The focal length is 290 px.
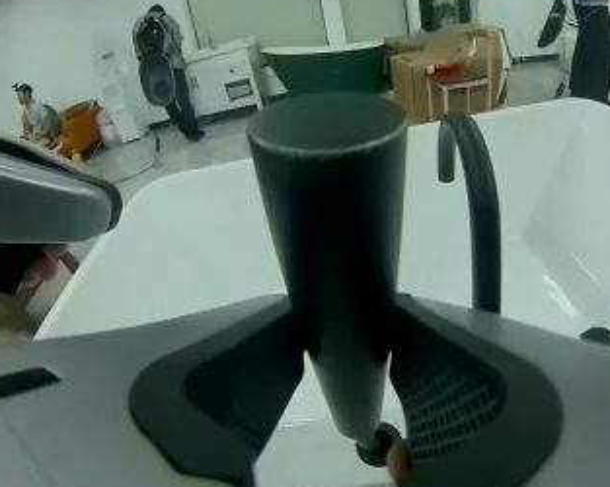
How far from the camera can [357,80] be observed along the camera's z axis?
2595mm

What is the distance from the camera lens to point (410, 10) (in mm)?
2477

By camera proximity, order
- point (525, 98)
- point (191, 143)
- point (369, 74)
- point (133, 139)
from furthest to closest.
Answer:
1. point (133, 139)
2. point (191, 143)
3. point (369, 74)
4. point (525, 98)

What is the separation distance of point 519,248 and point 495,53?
1601 mm

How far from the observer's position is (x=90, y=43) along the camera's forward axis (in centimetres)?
290.5

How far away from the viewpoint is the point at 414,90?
1.81m

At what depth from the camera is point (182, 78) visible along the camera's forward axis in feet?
8.18

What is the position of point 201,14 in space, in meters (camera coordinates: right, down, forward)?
(-1.353, -2.566, 2.744)

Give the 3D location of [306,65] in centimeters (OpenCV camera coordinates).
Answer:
(-2.8, -166.3, 244.5)

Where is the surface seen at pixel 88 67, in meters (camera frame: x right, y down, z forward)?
(-3.026, -2.081, 3.112)

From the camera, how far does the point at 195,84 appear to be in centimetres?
279.5

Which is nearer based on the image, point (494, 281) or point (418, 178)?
point (494, 281)

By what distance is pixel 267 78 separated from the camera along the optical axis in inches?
123.34

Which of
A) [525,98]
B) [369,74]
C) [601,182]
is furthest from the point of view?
[369,74]

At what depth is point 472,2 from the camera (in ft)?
7.59

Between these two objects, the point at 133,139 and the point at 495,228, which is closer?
the point at 495,228

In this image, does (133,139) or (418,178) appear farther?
(133,139)

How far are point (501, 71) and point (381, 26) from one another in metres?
1.80

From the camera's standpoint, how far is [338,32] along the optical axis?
2766mm

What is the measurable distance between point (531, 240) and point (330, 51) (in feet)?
7.92

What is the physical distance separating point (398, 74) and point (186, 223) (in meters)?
2.06

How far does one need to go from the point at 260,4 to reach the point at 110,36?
2011mm

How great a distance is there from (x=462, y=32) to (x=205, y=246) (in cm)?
213.8
